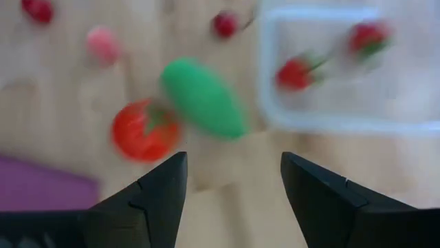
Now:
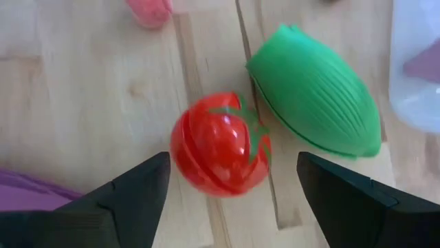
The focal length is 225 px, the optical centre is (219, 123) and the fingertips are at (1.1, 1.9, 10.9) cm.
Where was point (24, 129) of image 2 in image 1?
[22, 129]
